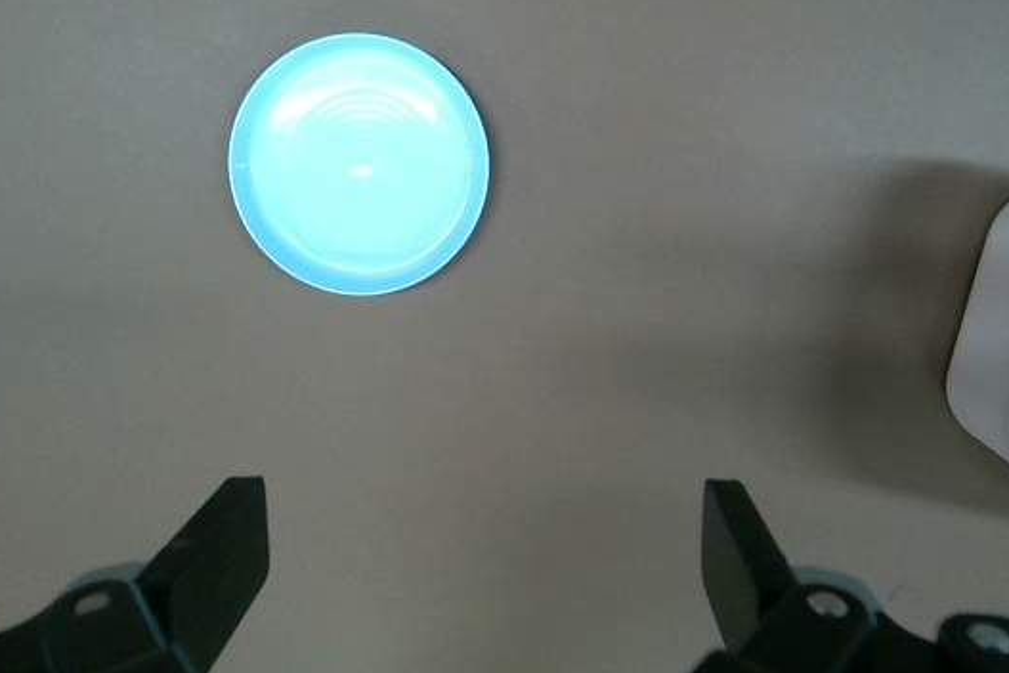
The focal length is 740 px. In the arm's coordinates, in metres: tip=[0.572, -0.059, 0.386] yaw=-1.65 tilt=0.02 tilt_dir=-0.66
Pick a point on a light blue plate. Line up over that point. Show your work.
Light blue plate: at (358, 148)
Spot straight below the gripper: (514, 286)
Error right in the picture: about -0.111 m
Error up in the picture: about 0.104 m
Picture right, in the arm's axes = (cos(yaw), sin(yaw)) = (cos(-1.65), sin(-1.65)) = (-0.079, -0.997)
Picture up, in the arm's axes = (-sin(yaw), cos(yaw)) = (0.997, -0.079)
Move = error right * picture right + error up * picture up = -0.111 * (-0.079, -0.997) + 0.104 * (0.997, -0.079) = (0.112, 0.102) m
New position = tip + move = (0.572, -0.059) + (0.112, 0.102) = (0.684, 0.043) m
Distance to move = sqrt(0.112^2 + 0.102^2) = 0.151 m
Already lined up (within 0.02 m)? 0.151 >= 0.02, so no
